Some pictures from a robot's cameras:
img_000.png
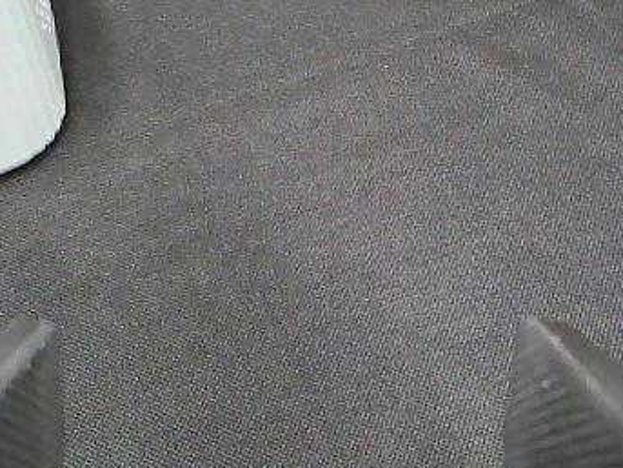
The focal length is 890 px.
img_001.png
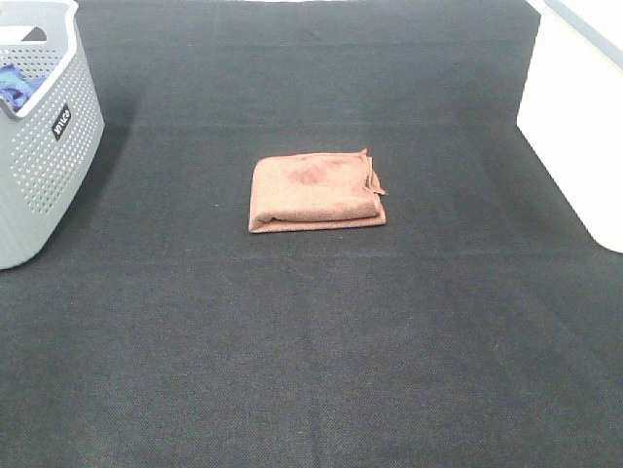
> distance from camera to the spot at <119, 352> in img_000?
39.8 cm
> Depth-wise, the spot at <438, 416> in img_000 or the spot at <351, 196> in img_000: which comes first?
the spot at <438, 416> in img_000
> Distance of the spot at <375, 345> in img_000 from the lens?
39.7 cm
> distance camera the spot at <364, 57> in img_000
50.0 cm
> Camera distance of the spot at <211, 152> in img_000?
46.3 cm
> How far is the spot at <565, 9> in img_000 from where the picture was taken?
51.8 cm
